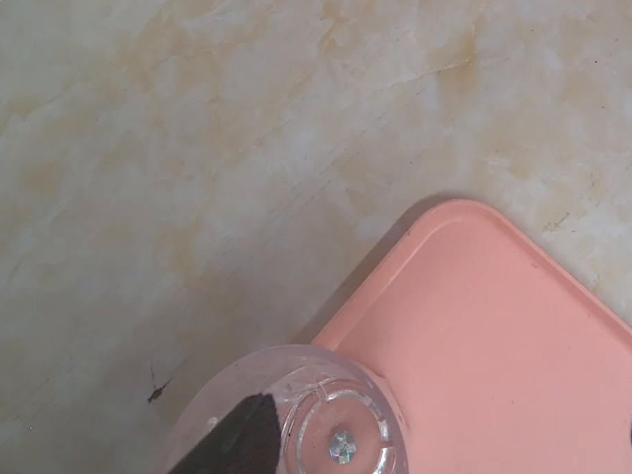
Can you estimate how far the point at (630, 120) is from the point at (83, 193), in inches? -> around 13.4 inches
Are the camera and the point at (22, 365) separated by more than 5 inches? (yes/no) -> yes
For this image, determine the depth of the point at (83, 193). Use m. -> around 0.336 meters
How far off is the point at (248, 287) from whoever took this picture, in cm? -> around 29.2 centimeters
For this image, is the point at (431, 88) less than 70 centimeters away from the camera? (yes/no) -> yes
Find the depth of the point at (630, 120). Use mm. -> around 243 millimeters
